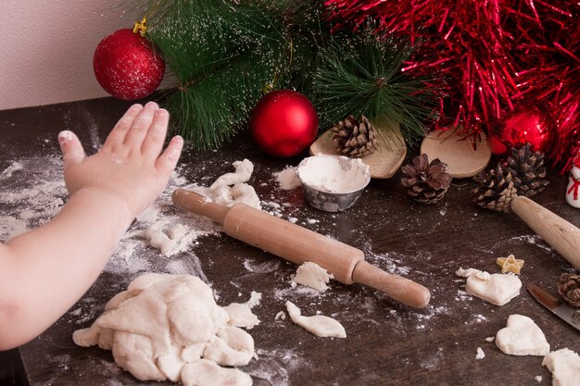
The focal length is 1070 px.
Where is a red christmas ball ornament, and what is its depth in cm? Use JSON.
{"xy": [127, 66], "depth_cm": 119.6}
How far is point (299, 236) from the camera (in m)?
1.041
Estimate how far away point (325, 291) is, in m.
1.018
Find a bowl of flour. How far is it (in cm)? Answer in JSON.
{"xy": [333, 180], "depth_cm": 115.2}
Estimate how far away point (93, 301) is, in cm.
99.8
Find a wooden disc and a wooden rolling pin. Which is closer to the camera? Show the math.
Wooden disc: at (375, 159), depth ≈ 119.5 cm
Wooden rolling pin: at (302, 246), depth ≈ 103.4 cm
Comparison: 103.4 < 119.5
Closer to the camera: wooden rolling pin
